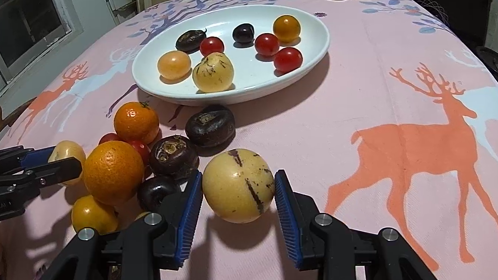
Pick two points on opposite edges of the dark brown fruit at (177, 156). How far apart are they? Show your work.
True size ≈ 4.0 cm
Opposite edges: (150, 150), (198, 162)
Apparent size = √((198 - 150)² + (162 - 150)²) = 49 px
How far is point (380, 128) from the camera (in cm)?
17.2
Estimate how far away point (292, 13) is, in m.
0.33
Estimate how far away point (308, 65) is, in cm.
20.1
